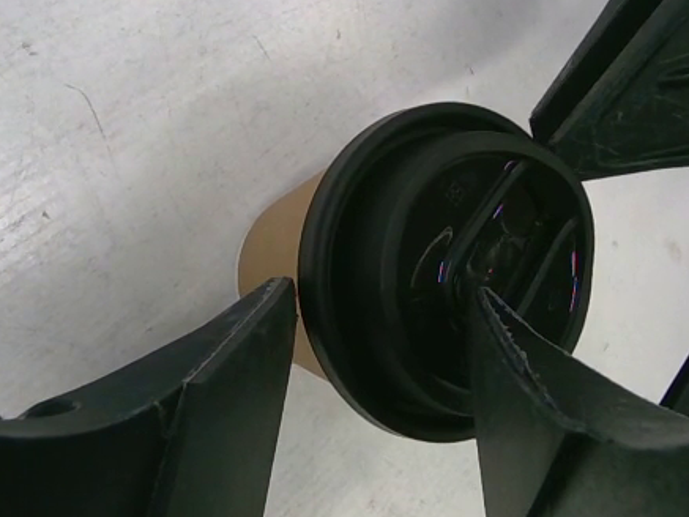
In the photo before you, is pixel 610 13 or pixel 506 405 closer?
pixel 506 405

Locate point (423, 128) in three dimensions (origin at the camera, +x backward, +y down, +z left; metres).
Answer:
(-0.160, -0.034, -0.021)

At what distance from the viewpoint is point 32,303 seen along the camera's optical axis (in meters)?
0.202

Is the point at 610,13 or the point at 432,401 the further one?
the point at 610,13

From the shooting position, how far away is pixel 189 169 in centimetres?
22.6

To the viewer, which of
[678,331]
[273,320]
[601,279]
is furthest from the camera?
[678,331]

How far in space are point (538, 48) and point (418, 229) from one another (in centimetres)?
21.7

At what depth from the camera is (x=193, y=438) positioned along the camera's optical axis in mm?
84

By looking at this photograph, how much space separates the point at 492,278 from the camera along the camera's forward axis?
0.511 ft

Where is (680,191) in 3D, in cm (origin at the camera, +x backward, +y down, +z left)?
(-37.1, -4.2, -21.2)

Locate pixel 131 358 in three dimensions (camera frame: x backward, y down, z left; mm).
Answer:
(-215, 33, 71)

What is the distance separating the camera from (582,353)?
12.64 inches

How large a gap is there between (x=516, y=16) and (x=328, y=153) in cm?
13.7

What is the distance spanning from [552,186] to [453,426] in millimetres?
67

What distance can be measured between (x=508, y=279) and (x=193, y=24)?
5.97 inches

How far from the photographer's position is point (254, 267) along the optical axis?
217 mm

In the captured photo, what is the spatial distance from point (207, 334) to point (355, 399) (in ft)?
0.160

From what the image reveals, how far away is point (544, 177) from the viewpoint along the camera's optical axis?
15.9 centimetres

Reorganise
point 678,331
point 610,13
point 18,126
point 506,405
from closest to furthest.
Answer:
point 506,405, point 610,13, point 18,126, point 678,331

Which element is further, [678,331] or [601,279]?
[678,331]

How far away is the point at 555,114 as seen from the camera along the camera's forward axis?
18.9cm

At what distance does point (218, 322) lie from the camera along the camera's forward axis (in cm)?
11.7
